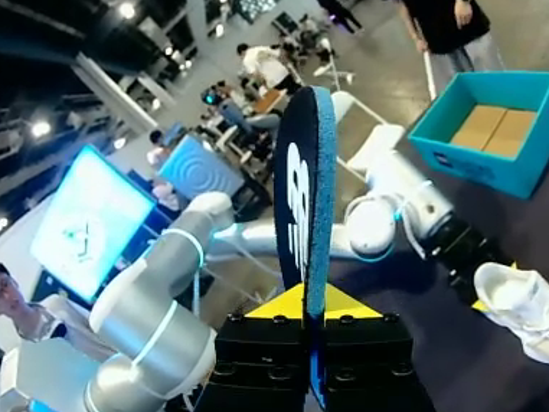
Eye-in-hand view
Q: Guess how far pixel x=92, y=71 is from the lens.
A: 5.21m
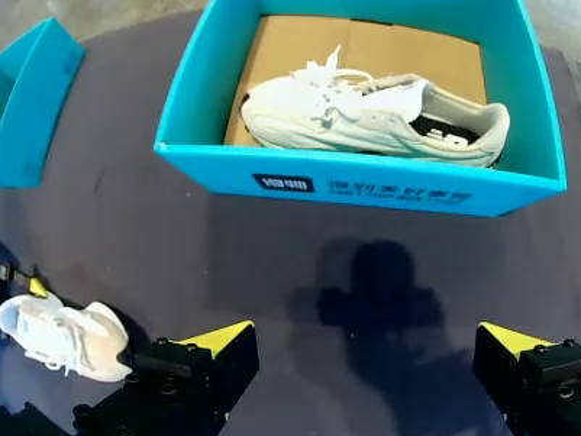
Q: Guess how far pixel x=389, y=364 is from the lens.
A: 0.32m
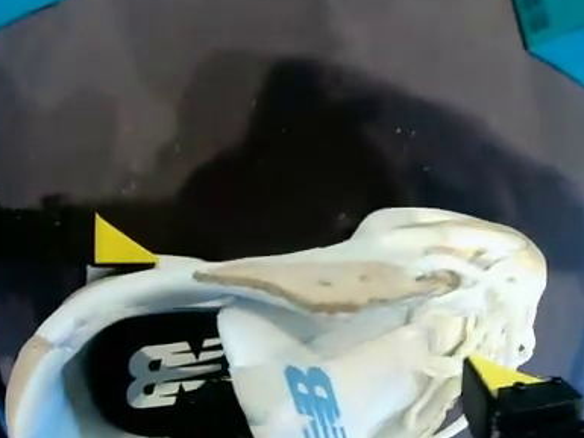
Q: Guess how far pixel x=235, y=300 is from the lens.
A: 0.09m
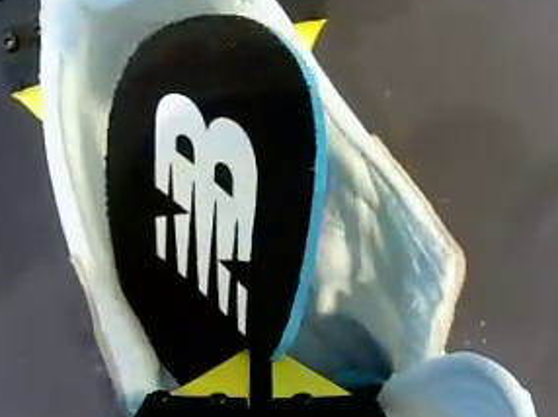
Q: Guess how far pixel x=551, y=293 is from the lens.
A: 0.21m
